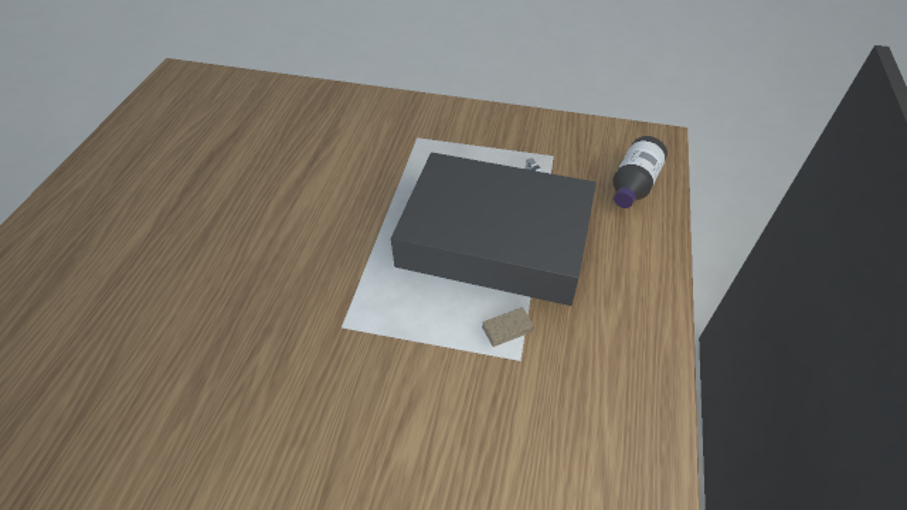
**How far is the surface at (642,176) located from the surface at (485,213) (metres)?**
0.258 m.

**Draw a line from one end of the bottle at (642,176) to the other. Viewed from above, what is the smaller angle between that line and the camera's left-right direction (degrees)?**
61 deg.

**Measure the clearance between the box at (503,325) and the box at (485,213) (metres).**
0.029 m.

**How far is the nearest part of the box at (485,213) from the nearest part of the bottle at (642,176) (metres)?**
0.033 m.

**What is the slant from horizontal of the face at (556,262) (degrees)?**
0 deg.

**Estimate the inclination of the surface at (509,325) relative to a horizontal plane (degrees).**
1 deg.

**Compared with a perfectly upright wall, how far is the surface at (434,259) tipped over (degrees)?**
0 deg.

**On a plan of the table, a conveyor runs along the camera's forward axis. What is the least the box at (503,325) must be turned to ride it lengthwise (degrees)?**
67 deg.

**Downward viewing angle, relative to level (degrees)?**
50 deg.

